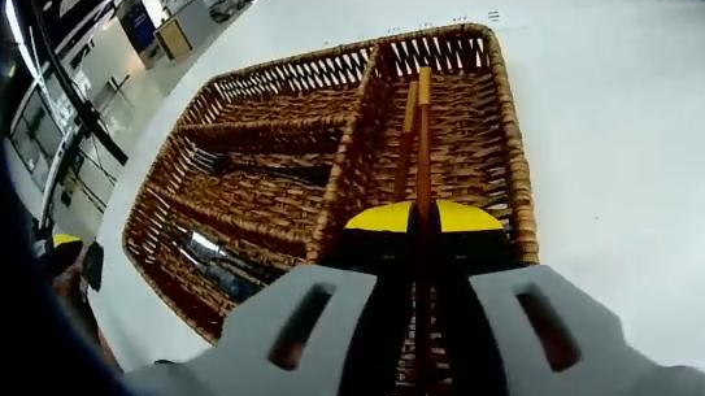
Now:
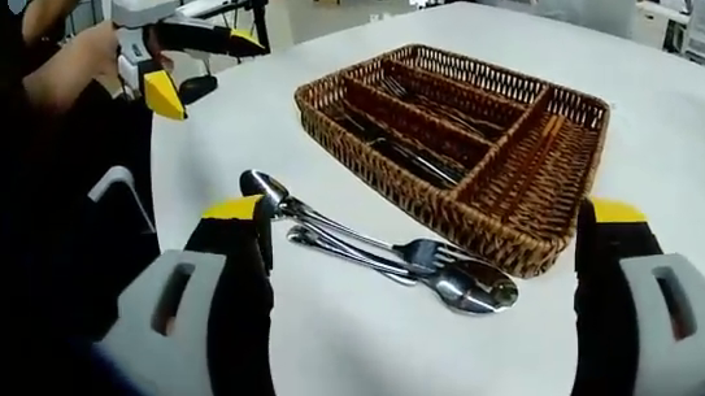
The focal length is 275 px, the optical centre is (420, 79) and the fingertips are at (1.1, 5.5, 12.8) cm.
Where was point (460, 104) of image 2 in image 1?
[277, 143]
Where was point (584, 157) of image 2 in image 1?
[491, 131]
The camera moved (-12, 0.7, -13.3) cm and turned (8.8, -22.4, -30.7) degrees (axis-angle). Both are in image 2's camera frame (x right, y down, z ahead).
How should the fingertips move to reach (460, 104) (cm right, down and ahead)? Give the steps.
Match in image 1: (277, 143)
Lens distortion: too large to triangulate
Depth by eye: about 37.9 cm
Right of the camera = (x - centre x) * depth / focal length = (460 - 420) * 37.9 / 275 = 5.5 cm
Down from the camera = (y - centre y) * depth / focal length = (104 - 79) * 37.9 / 275 = 3.4 cm
From the fingertips = (right, down, depth) - fingertips = (5.5, 3.4, 37.9) - (1.1, 5.5, 12.8) = (4.4, -2.1, 25.1) cm
If I closed now, would that point be between the fingertips? no
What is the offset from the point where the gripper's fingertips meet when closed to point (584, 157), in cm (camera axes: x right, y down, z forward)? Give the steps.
Match in image 1: (491, 131)
Lens distortion: too large to triangulate
Depth by eye: about 28.2 cm
Right of the camera: about 20.0 cm
Down from the camera: about 9.5 cm
From the fingertips = (right, down, depth) - fingertips = (20.0, 9.5, 28.2) - (1.1, 5.5, 12.8) = (18.9, 4.0, 15.4) cm
If I closed now, would that point be between the fingertips? no
